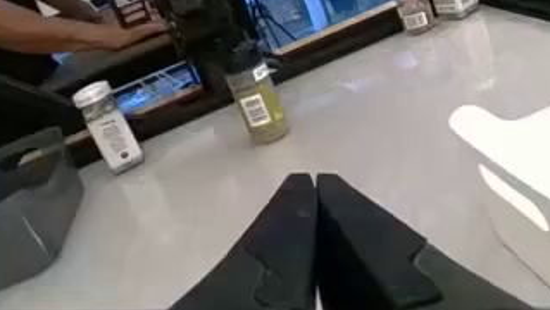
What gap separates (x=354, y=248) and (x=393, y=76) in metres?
0.590

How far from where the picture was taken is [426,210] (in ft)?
1.338

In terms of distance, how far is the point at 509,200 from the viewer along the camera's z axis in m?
0.313

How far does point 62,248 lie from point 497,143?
1.428ft

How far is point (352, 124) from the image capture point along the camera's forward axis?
1.880 ft

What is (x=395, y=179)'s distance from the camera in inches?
18.01

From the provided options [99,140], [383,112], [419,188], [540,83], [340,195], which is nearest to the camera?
[340,195]

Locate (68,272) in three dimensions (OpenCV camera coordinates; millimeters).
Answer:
(-189, 107, 519)

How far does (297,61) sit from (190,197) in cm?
30.7

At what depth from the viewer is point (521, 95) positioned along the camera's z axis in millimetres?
500

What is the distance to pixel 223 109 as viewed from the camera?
30.28 inches

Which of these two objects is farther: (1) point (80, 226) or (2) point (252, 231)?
(1) point (80, 226)

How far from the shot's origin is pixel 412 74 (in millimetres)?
628

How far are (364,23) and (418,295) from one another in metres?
0.777

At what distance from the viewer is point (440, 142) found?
1.585 ft

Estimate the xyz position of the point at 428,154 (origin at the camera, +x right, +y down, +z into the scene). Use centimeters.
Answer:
(12.8, -0.2, 47.4)

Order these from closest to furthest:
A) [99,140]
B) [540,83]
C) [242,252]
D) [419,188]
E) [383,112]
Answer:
[242,252]
[419,188]
[540,83]
[383,112]
[99,140]

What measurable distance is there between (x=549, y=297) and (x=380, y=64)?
0.431 meters

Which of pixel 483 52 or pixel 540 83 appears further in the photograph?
pixel 483 52

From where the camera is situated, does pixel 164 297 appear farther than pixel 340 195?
Yes

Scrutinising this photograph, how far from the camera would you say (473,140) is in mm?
320

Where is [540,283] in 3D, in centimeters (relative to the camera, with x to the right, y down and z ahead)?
(14.5, 7.0, 31.6)

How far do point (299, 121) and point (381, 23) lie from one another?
25.0 centimetres
